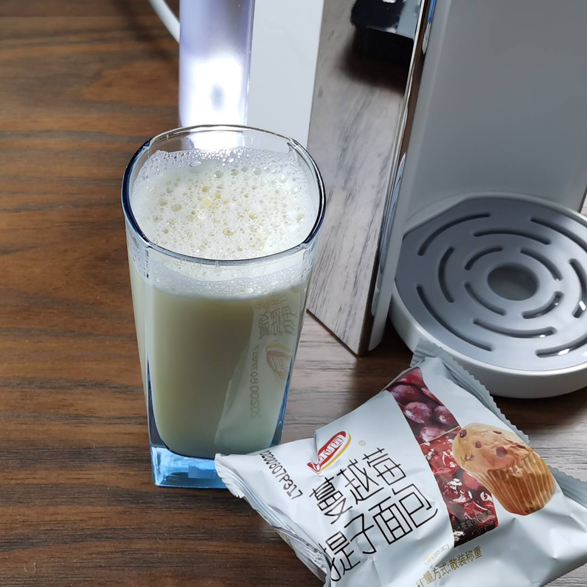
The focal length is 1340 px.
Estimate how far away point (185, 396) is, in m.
0.529
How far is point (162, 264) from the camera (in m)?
0.483
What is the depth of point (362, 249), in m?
0.566
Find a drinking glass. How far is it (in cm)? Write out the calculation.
Position in the image: (216, 326)
Opposite edges: (202, 485), (229, 126)
Span in the image = sqrt((229 - 202)^2 + (485 - 126)^2) = 360 px
True span ≈ 13.8 cm
Depth = focal length * true span / span in the image = 1340 * 13.8 / 360 = 51.4 cm
